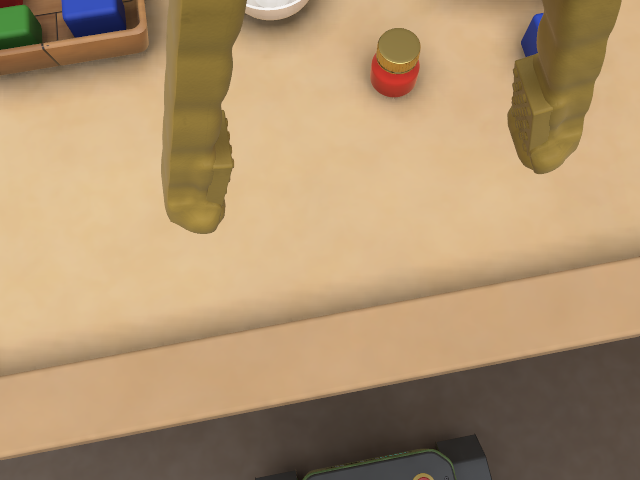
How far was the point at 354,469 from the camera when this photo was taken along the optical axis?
120.0 centimetres

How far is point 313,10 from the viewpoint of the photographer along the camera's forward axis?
0.70 metres

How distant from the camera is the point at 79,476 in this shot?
142.0 cm

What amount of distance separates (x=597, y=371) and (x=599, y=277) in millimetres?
1067

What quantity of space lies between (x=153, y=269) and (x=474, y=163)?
0.35 meters

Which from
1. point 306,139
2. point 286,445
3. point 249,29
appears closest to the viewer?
point 306,139

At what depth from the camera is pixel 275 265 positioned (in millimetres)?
602

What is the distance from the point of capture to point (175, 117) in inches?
5.30

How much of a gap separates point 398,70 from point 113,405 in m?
0.42

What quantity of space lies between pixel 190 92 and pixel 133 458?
1480 mm

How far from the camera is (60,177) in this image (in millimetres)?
634

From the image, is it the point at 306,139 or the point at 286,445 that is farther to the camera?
the point at 286,445

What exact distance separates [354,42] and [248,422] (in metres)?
1.04

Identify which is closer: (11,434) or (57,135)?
(11,434)

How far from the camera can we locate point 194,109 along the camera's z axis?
133 millimetres

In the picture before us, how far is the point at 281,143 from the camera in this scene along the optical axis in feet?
2.11

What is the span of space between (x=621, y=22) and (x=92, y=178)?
61.9 centimetres

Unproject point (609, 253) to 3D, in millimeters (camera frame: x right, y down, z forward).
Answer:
(292, 14, 603)

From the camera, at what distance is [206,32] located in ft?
0.36

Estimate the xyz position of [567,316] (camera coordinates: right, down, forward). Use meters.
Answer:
(0.225, 0.069, 0.543)

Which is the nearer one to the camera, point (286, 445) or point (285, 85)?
point (285, 85)

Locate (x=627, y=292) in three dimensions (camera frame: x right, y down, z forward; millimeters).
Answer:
(282, 48, 549)

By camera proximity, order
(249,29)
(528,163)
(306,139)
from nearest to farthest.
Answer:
(528,163) → (306,139) → (249,29)
